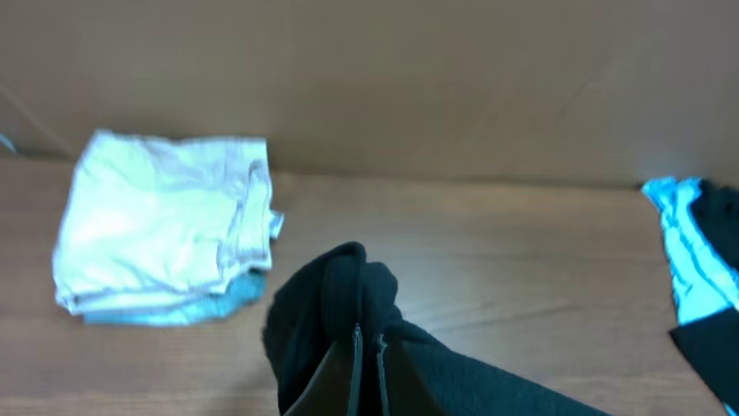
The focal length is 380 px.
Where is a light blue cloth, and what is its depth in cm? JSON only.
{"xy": [704, 277], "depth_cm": 71.8}
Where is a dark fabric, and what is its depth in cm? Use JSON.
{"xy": [707, 339], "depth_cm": 65.4}
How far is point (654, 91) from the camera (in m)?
0.561
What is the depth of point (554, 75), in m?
0.517
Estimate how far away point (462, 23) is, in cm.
43.3
